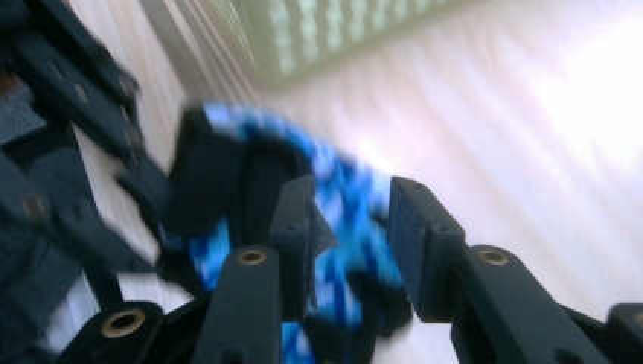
<question>30 centimeters: is point [84, 148] farther than that from the camera?</question>
<answer>no</answer>
<question>Distance of point [168, 23] from the lens? Roughly is fine.</question>
<answer>22 centimeters</answer>
<question>Where along the depth axis is point [140, 264], counting from the camera? Roughly is fine.</question>
<answer>13 centimeters</answer>
<question>Need depth of point [627, 32] from the camera. Roughly is fine.</question>
<answer>21 centimeters</answer>
<question>How much distance separates the camera from point [374, 139]? Roughly is fine.</question>
<answer>18 centimeters</answer>
<question>Depth reading at point [578, 49]? Roughly is fine.</question>
<answer>20 centimeters</answer>
<question>Give me the range from the camera to point [212, 63]. Roughly is fine.</question>
<answer>21 centimeters</answer>
<question>Give an estimate of the distance between point [140, 264] and point [84, 148]. Roughly is fine.</question>
<answer>11 centimeters</answer>
